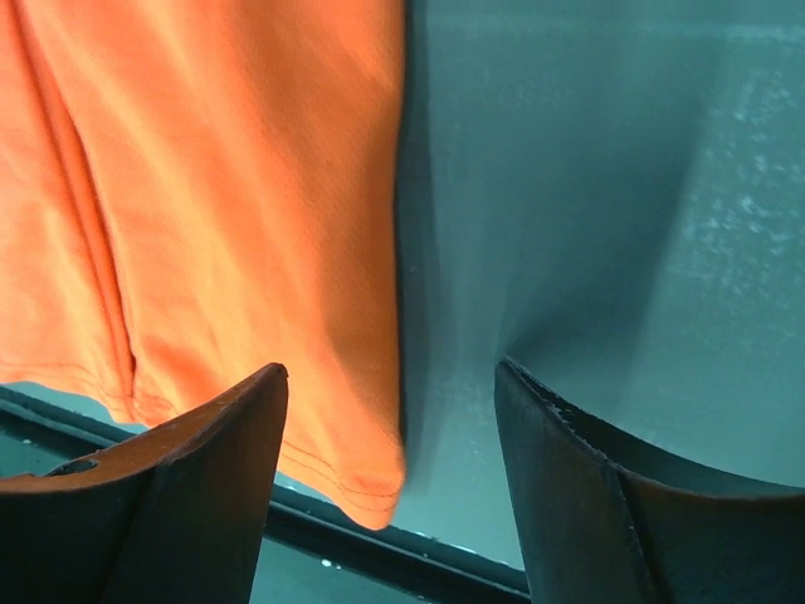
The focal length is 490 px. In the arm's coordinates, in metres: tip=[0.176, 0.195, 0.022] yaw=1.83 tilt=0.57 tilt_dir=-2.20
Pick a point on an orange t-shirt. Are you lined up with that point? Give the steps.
Orange t-shirt: at (196, 147)
Spot straight below the gripper: (396, 365)
Error right in the image ≈ -0.060 m
Error up in the image ≈ 0.062 m
Image right, in the arm's axes = (cos(yaw), sin(yaw)) = (cos(1.83), sin(1.83)) = (-0.256, 0.967)
Image up, in the arm's axes = (-sin(yaw), cos(yaw)) = (-0.967, -0.256)
Move = error right × image right + error up × image up = -0.060 × (-0.256, 0.967) + 0.062 × (-0.967, -0.256) = (-0.045, -0.074) m
Target = tip + move = (0.176, 0.195) + (-0.045, -0.074) = (0.131, 0.121) m
Length of the move = √((-0.045)² + (-0.074)²) = 0.087 m
Lined up (within 0.02 m)? 0.087 ≥ 0.02, so no
